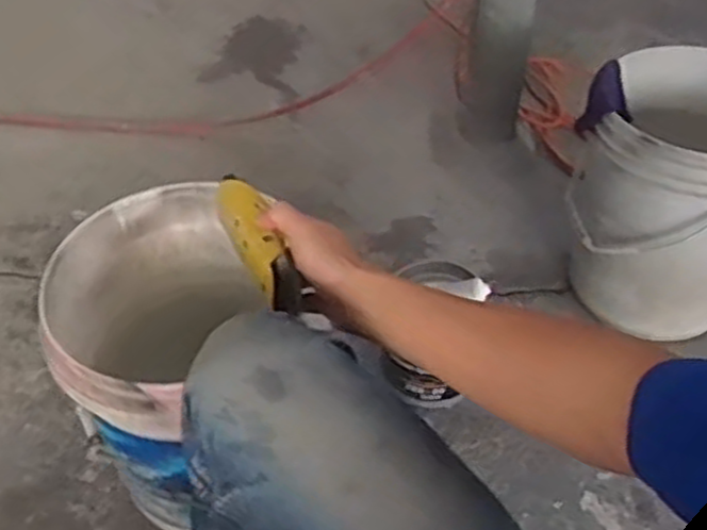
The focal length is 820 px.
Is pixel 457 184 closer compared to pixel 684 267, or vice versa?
pixel 684 267

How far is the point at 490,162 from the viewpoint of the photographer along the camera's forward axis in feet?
5.143

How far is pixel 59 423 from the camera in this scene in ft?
3.811

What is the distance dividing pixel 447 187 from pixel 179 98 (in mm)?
650

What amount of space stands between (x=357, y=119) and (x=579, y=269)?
52.8 centimetres

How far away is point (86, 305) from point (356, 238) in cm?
60.2

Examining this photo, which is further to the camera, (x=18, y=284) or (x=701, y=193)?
(x=18, y=284)

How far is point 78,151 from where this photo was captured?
156.7 cm

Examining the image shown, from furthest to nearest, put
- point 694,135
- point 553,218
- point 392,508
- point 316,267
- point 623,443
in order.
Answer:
point 553,218 → point 694,135 → point 316,267 → point 392,508 → point 623,443

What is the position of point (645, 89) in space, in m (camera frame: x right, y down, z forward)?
(0.455, -0.273, 1.261)

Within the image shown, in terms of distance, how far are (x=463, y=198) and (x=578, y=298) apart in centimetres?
34.3

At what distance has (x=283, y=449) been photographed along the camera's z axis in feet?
1.722

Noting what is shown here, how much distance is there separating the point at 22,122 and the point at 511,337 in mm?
1303

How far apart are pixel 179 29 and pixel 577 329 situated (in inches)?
60.77

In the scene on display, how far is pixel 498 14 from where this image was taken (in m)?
1.395

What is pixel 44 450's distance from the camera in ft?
3.736

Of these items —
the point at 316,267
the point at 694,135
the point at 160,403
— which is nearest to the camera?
the point at 316,267

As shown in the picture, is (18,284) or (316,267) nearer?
(316,267)

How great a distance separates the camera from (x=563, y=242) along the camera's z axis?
1.496 metres

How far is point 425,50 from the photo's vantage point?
159.7cm

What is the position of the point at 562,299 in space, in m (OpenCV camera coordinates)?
(0.339, 0.056, 1.319)

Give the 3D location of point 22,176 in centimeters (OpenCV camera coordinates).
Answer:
(-61.0, -16.4, 154.8)

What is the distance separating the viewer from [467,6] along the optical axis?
136.3 cm
